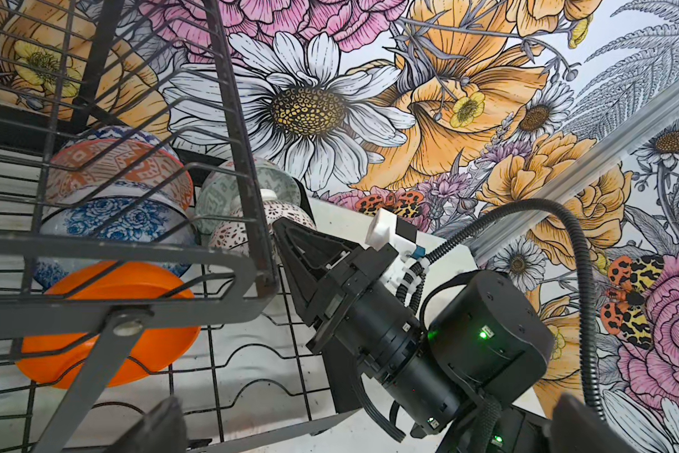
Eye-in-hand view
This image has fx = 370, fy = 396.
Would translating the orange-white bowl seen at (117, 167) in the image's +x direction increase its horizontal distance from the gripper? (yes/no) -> no
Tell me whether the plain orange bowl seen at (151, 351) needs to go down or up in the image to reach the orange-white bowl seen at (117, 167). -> up
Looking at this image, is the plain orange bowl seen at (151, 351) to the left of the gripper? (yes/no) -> yes
